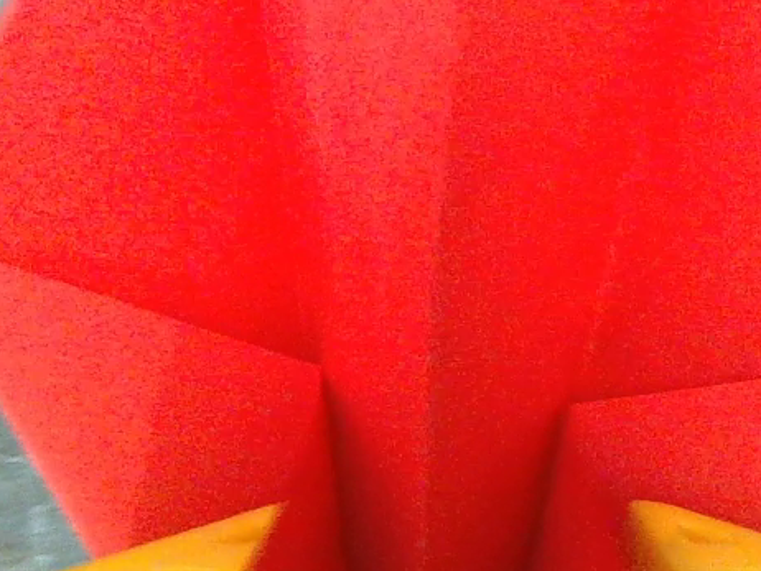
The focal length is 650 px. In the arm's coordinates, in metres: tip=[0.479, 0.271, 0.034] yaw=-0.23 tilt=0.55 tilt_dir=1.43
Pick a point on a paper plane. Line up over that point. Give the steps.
Paper plane: pixel (465, 198)
Spot straight below the gripper: (475, 524)
Error right in the picture ≈ -0.001 m
Error up in the picture ≈ 0.049 m
Picture right, in the arm's axes = (cos(yaw), sin(yaw)) = (cos(-0.23), sin(-0.23)) = (0.974, -0.228)
Picture up, in the arm's axes = (-sin(yaw), cos(yaw)) = (0.228, 0.974)
Move = error right * picture right + error up * picture up = -0.001 * (0.974, -0.228) + 0.049 * (0.228, 0.974) = (0.010, 0.048) m
New position = tip + move = (0.479, 0.271) + (0.010, 0.048) = (0.489, 0.319) m
Length of the move = sqrt(0.010^2 + 0.048^2) = 0.049 m
Lined up before the move (within 0.02 m)? 0.049 >= 0.02, so no
